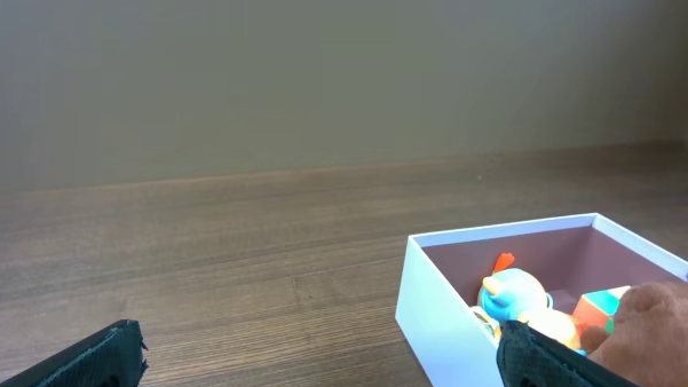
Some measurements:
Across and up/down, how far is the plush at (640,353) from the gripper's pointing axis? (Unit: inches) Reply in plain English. Aligning the claw with the plush at (640,353) in the gripper frame takes 7.3 in to the right and 3.8 in down.
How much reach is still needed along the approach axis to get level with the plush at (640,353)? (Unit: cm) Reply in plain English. Moving straight along its axis, the tool tip reaches the level of the plush at (640,353) after 8.4 cm.
